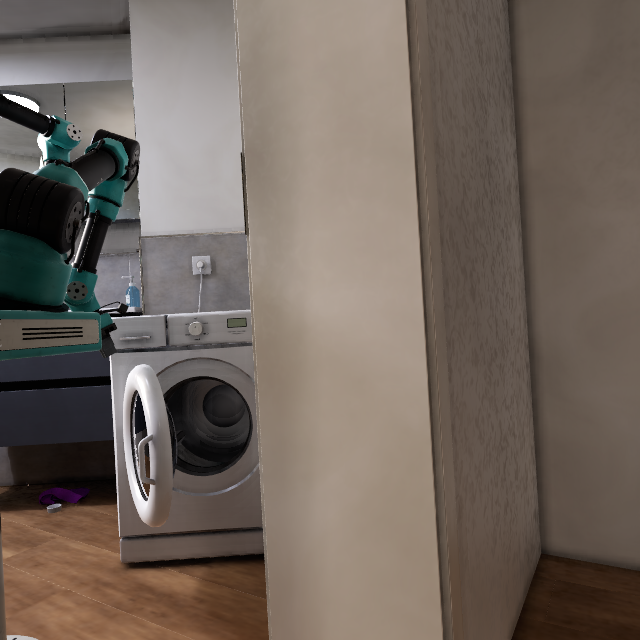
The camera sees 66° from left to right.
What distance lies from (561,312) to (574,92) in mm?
671

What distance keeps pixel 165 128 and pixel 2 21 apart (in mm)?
1153

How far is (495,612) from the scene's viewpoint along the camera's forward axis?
1.068 m

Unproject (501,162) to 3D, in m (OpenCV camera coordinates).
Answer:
(0.506, -0.440, 1.383)

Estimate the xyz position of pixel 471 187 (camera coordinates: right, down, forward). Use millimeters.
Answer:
(333, -291, 1087)

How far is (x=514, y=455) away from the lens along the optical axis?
132.1 cm

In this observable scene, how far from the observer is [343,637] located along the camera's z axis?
87.7 centimetres

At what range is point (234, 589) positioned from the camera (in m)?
1.476

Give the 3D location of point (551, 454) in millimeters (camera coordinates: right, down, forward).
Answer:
(732, 425, 1567)

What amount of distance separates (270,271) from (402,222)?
0.277m

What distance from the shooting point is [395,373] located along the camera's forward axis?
2.669 feet

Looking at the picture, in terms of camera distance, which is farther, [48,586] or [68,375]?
[68,375]

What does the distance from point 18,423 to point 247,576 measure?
1.331 metres

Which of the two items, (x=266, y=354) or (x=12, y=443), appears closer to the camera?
(x=266, y=354)

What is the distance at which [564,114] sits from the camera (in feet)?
5.007

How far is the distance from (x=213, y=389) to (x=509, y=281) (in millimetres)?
1259

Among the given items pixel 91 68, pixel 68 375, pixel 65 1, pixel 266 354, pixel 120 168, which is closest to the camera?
pixel 266 354

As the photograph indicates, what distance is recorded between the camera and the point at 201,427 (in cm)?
206.5

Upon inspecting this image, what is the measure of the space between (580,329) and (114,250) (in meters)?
2.284

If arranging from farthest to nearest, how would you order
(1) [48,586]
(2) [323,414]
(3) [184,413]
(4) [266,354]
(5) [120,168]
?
(3) [184,413], (1) [48,586], (5) [120,168], (4) [266,354], (2) [323,414]

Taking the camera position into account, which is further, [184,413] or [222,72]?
[222,72]

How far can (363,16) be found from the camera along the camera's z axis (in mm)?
830

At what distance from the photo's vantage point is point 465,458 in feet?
3.087
